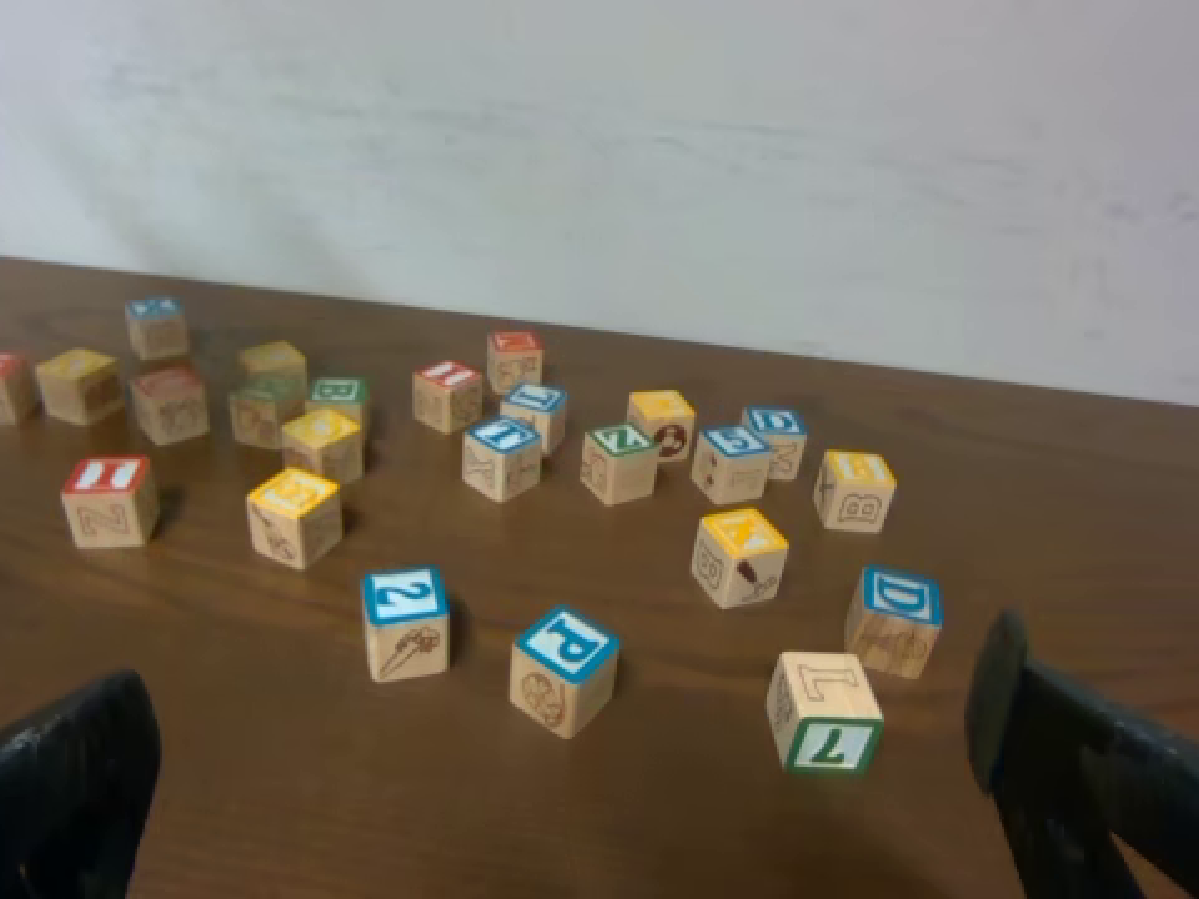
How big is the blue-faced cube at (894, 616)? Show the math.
True size ≈ 4.3 cm
Edges: (881, 671), (906, 572)
Size in pixels = √((906 - 881)² + (671 - 572)²) = 102 px
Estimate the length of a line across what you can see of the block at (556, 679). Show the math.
True size ≈ 4.1 cm
Edges: (533, 715), (594, 624)
Size in pixels = √((594 - 533)² + (715 - 624)²) = 110 px
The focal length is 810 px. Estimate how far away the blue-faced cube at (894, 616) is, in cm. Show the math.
Distance = focal length × true size / size in pixels = 810 × 4.3 / 102 = 34.1 cm
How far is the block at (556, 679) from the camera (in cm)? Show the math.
Distance = focal length × true size / size in pixels = 810 × 4.1 / 110 = 30.2 cm
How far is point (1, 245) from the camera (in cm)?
66.4
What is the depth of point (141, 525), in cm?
36.4
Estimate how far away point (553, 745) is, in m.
0.29
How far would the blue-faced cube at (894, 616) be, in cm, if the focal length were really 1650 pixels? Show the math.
Distance = focal length × true size / size in pixels = 1650 × 4.3 / 102 = 69.6 cm
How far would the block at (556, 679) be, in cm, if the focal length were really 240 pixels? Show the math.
Distance = focal length × true size / size in pixels = 240 × 4.1 / 110 = 8.9 cm
